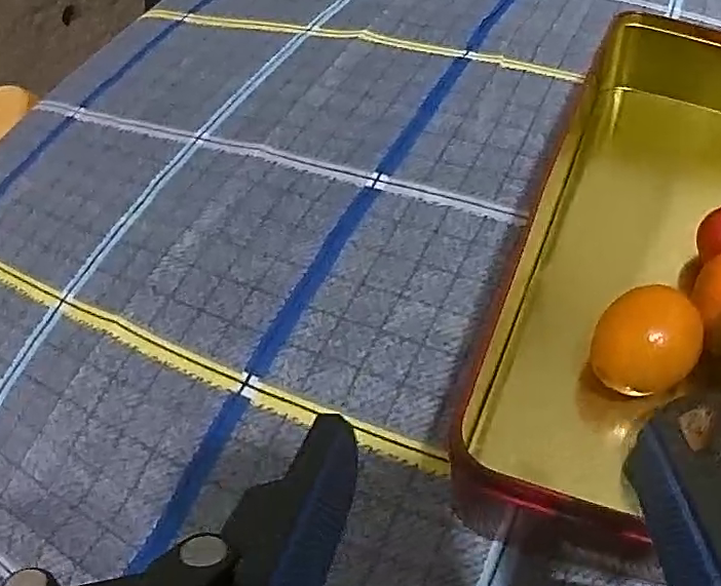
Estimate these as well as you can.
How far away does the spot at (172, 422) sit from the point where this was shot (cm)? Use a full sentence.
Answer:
Seen from the camera, the spot at (172, 422) lies at a depth of 22.0 centimeters.
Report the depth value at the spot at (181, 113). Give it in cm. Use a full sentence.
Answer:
Along the camera's viewing axis, the spot at (181, 113) is 33.2 centimeters out.
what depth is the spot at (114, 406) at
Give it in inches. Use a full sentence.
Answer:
The camera sees the spot at (114, 406) at a depth of 8.9 inches.
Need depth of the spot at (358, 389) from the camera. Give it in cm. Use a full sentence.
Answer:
The distance between the lens and the spot at (358, 389) is 21.7 centimeters.
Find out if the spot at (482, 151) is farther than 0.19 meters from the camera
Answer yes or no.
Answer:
Yes
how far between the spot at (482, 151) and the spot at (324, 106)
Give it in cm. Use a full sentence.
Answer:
Measured point to point, the spot at (482, 151) and the spot at (324, 106) are 8.9 centimeters apart.
